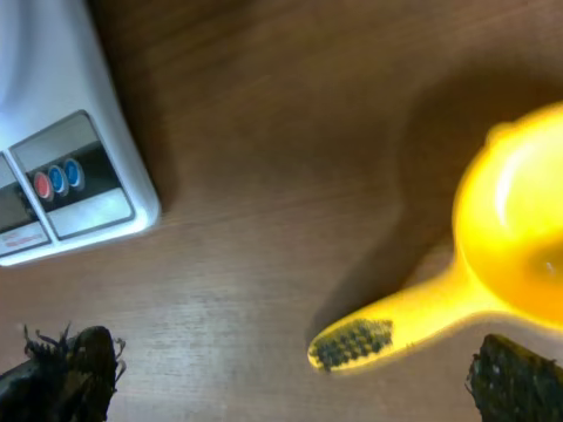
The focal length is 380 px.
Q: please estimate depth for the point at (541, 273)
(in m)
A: 0.119
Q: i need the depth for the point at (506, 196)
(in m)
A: 0.119
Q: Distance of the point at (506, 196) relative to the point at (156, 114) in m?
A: 0.158
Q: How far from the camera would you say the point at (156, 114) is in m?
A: 0.190
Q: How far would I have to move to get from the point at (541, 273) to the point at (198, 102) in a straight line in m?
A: 0.153
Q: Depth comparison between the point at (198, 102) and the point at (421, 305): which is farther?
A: point at (198, 102)
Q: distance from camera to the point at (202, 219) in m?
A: 0.193
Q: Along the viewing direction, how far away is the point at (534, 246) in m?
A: 0.120
